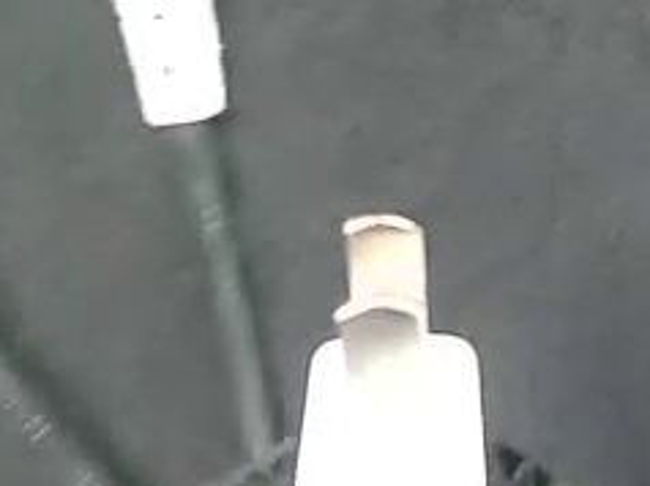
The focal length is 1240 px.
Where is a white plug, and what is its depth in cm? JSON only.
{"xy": [372, 394], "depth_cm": 11.7}
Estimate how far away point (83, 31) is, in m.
0.170
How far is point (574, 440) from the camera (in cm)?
20.1
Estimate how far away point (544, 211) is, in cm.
18.8
